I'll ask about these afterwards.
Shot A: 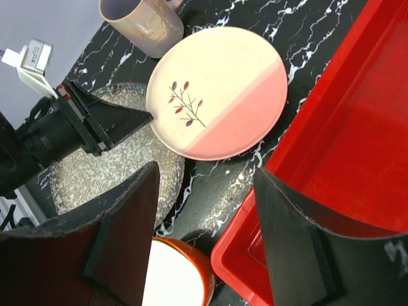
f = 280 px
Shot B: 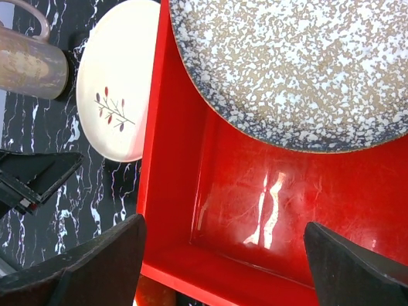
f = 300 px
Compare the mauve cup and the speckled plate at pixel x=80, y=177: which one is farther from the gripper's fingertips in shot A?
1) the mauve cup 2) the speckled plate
2) the speckled plate
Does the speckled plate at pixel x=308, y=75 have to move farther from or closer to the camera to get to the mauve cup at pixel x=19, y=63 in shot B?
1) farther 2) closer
1) farther
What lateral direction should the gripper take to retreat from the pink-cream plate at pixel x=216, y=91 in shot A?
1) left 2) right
1) left
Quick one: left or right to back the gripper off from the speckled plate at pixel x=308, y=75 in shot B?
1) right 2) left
2) left
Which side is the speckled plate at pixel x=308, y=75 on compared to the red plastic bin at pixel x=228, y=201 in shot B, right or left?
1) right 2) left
1) right
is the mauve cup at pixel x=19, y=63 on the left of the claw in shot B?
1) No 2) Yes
2) Yes
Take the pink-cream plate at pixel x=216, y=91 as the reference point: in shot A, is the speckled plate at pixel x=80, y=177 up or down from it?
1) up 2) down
2) down
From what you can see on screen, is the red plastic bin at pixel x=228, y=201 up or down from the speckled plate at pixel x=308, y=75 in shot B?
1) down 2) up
1) down
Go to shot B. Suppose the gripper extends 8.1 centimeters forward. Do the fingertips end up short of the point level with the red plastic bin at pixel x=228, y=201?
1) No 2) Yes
2) Yes
